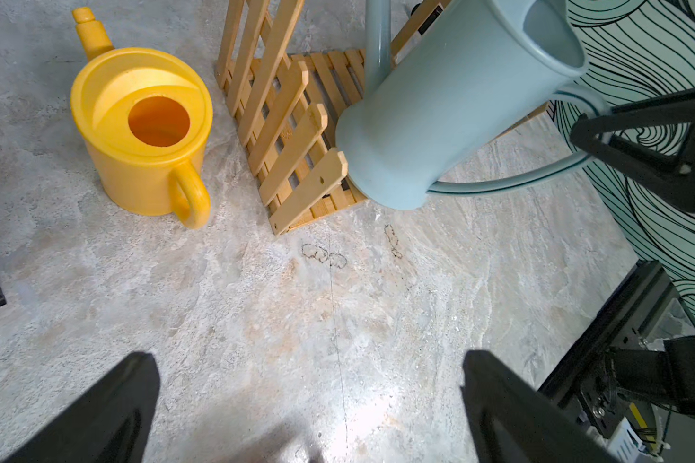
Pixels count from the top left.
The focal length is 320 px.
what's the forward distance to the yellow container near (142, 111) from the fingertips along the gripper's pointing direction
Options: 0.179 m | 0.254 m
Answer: 0.179 m
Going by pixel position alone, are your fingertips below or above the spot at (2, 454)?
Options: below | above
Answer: above
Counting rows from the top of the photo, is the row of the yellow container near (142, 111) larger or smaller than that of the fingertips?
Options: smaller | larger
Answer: smaller
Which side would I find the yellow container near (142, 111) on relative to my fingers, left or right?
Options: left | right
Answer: left
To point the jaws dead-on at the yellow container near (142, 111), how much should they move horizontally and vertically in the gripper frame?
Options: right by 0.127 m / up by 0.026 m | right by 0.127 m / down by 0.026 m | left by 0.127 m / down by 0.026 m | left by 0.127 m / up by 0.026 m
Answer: left by 0.127 m / up by 0.026 m
